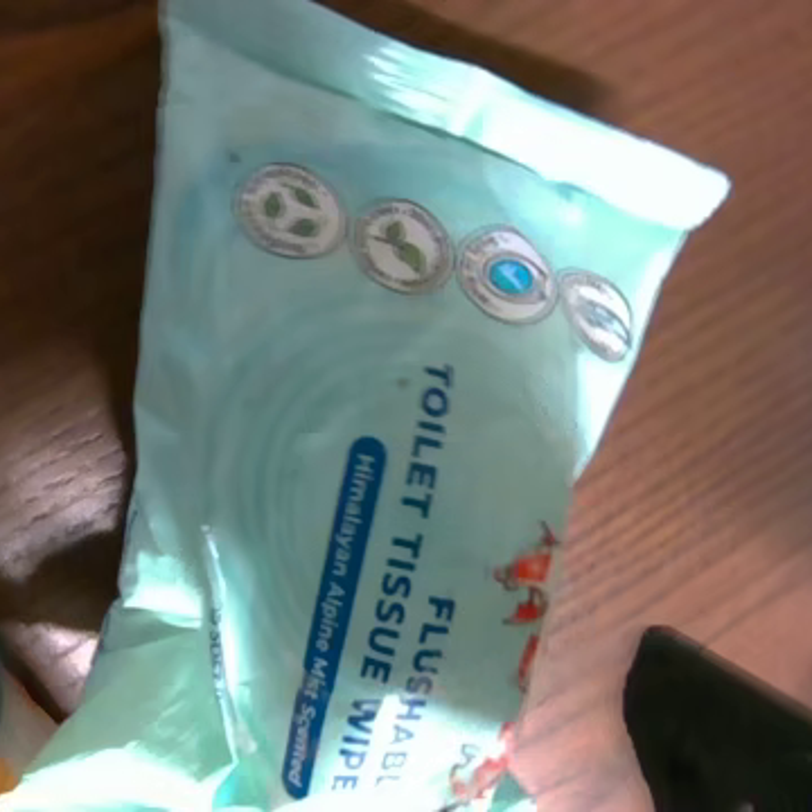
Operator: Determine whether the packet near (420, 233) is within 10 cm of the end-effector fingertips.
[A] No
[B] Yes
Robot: B
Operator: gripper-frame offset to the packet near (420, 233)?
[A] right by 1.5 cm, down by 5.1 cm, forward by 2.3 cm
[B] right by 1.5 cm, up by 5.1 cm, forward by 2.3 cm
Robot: B
